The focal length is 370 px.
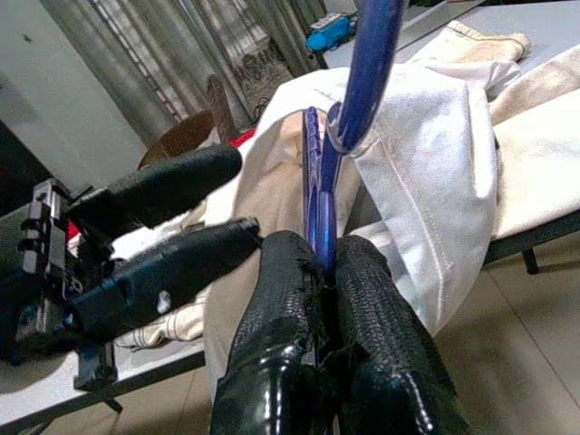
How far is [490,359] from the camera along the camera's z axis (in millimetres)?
869

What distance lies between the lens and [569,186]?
0.219 m

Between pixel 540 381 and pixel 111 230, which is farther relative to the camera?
pixel 540 381

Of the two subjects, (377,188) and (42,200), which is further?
(377,188)

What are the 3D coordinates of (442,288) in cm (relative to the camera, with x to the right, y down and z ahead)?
(8.5, 4.0, 20.4)

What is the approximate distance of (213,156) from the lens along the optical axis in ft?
0.593

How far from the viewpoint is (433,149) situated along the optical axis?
213 mm

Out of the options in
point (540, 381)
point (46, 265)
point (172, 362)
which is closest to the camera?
point (46, 265)

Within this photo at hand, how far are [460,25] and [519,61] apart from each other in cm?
17.6

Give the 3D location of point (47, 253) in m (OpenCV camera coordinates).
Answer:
(-0.092, 0.014, 0.138)

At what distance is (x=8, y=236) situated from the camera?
0.138 m

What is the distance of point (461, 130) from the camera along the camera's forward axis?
0.220 metres

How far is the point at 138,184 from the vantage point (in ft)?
0.544

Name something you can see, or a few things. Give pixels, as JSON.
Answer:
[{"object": "blue hanger bar", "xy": [362, 73]}]

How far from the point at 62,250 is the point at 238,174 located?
86 millimetres

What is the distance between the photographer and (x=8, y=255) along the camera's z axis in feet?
0.432

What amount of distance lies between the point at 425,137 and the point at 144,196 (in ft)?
0.516

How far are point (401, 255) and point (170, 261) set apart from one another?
12.4cm
